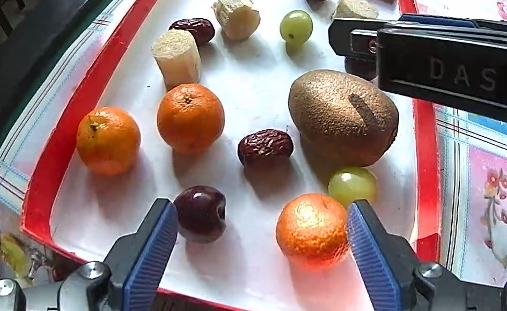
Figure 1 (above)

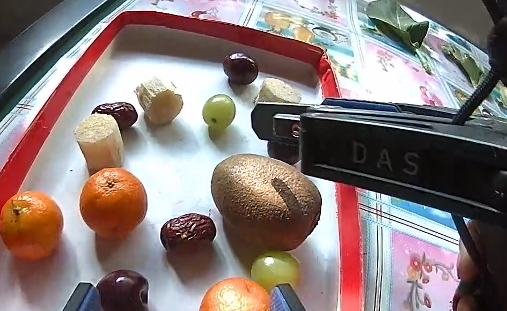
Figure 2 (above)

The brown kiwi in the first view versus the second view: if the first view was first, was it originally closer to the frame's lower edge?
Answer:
no
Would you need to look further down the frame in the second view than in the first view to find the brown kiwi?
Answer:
yes
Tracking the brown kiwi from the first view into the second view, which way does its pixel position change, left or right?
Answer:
left
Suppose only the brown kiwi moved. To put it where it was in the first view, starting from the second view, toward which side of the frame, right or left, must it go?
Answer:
right
